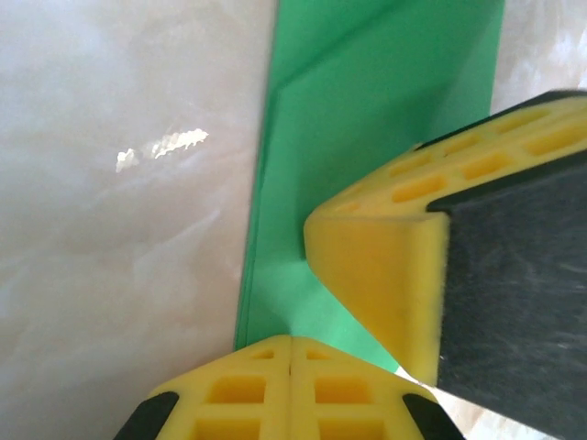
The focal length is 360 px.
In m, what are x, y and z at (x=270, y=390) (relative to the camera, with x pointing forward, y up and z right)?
(0.065, -0.030, -0.003)

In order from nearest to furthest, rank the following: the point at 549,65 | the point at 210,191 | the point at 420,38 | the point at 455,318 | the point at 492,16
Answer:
the point at 455,318, the point at 210,191, the point at 420,38, the point at 492,16, the point at 549,65

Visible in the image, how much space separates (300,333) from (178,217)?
4.6 centimetres

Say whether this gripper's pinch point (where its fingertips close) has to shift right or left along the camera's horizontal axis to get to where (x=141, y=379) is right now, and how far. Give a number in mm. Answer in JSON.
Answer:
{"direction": "left", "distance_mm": 31}

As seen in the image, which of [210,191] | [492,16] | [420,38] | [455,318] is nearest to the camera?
[455,318]

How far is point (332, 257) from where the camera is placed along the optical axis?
0.078m

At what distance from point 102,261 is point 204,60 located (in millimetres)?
44

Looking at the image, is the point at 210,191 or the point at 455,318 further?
the point at 210,191

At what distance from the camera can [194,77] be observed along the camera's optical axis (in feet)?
0.232

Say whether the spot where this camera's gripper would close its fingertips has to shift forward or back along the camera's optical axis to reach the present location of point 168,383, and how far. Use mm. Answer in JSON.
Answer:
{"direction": "back", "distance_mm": 26}

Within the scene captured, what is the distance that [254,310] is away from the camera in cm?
8.7

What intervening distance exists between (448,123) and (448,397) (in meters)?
0.112

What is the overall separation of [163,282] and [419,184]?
0.179 ft

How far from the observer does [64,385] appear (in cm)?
6.6

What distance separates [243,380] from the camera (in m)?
0.071

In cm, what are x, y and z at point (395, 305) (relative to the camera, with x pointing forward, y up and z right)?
(6.1, -1.4, 1.8)

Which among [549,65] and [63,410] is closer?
[63,410]

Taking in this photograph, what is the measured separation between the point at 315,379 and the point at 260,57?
68 millimetres

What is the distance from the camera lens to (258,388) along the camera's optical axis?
72 millimetres

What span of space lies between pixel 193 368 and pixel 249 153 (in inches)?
1.96

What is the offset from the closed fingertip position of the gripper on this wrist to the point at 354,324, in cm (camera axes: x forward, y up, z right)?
(1.5, 0.4, 1.9)

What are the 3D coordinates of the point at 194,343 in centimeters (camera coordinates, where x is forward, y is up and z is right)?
(8.0, -2.7, -2.1)

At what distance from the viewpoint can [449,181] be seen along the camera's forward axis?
62mm

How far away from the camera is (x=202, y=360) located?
82 millimetres

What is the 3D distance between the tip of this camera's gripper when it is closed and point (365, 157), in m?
0.056

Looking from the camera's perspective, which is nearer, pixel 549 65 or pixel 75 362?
pixel 75 362

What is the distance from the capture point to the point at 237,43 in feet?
0.244
